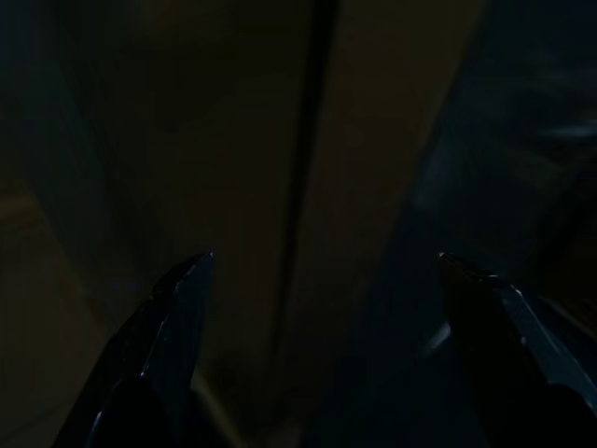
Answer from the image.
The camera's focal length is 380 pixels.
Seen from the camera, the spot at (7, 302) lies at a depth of 86 cm.
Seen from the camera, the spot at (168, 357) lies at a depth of 8 cm.
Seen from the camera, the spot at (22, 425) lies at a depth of 81 cm.
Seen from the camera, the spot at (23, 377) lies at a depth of 85 cm.
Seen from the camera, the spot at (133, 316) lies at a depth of 8 cm.
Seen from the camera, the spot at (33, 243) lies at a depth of 81 cm.
